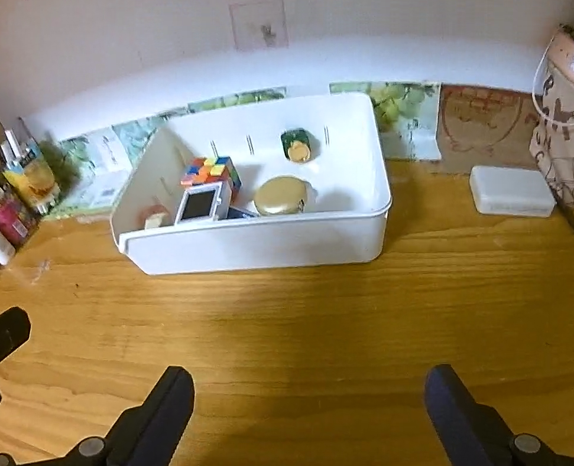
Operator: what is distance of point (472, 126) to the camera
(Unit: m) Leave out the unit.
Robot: 0.493
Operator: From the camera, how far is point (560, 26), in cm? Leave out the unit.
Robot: 32.7
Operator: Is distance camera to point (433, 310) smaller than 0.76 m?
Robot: Yes
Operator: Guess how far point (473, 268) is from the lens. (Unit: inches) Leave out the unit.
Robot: 14.3
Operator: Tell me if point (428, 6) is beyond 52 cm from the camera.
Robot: No
